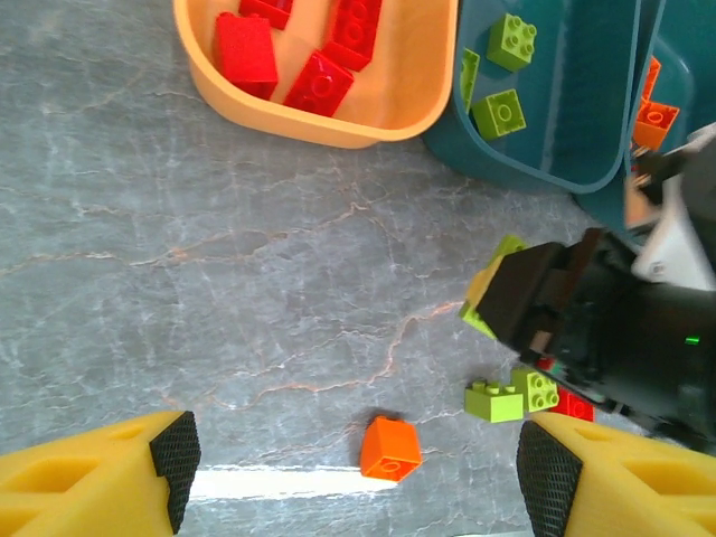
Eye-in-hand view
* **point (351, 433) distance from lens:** 0.313 metres
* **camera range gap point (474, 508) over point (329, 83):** 0.071 metres
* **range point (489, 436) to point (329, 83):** 0.299 metres
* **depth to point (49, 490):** 0.069 metres
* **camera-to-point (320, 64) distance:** 0.277 metres
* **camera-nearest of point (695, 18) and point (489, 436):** point (489, 436)
